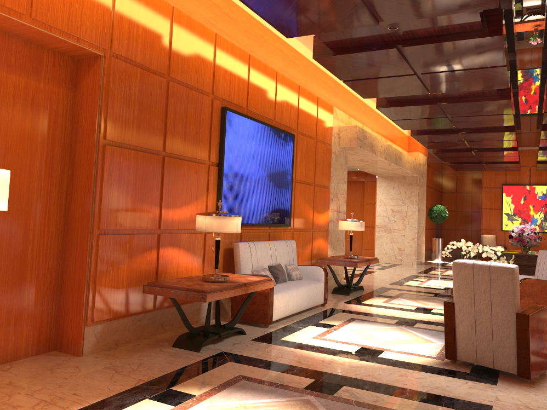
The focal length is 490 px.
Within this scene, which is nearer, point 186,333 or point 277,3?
point 277,3

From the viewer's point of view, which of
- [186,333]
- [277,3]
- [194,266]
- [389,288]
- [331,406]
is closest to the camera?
[331,406]

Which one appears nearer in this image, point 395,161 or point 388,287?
point 388,287

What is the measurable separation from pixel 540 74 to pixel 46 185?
8.79 metres

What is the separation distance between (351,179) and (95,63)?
13.8 metres

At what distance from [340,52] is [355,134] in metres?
3.84

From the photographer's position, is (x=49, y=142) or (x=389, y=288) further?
(x=389, y=288)

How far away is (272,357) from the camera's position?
446 centimetres

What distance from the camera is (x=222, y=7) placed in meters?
5.87

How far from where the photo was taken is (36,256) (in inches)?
164

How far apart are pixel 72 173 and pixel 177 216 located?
1230 millimetres

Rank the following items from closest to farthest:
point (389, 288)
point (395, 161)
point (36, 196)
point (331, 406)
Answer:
1. point (331, 406)
2. point (36, 196)
3. point (389, 288)
4. point (395, 161)

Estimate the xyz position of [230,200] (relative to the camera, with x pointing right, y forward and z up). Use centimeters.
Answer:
(-53, 603, 6)

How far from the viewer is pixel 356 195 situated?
17662 millimetres

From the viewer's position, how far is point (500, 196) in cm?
1822

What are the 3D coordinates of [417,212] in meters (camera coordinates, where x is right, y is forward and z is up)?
(4.43, 15.00, -0.23)

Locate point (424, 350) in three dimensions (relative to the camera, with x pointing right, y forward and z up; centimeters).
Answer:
(152, 495, -146)

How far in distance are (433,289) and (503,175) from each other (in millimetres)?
10596

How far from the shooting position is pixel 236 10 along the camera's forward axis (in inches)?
242

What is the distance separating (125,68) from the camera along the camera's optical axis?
14.6 feet

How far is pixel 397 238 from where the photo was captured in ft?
50.0

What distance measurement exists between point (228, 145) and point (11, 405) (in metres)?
3.62

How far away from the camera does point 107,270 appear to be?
4.37 metres
